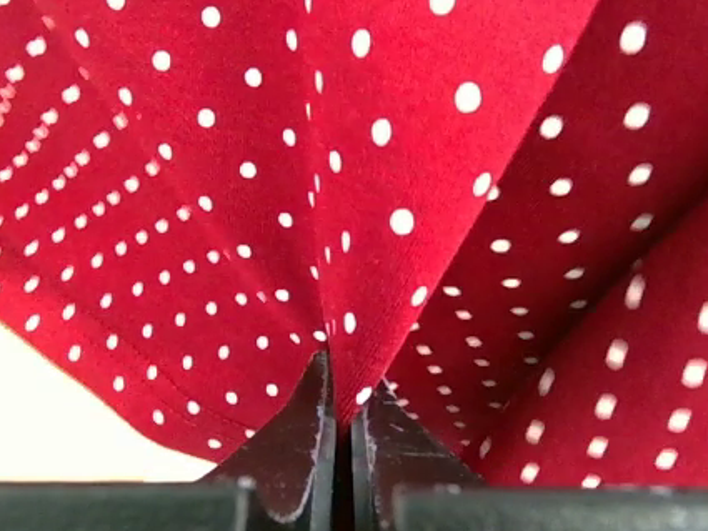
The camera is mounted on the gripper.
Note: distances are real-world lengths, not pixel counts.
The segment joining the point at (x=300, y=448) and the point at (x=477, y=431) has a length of 4 in.
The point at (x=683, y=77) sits 5 in from the camera.
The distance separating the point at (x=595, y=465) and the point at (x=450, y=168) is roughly 3 in.
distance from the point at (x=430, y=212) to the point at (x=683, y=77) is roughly 2 in
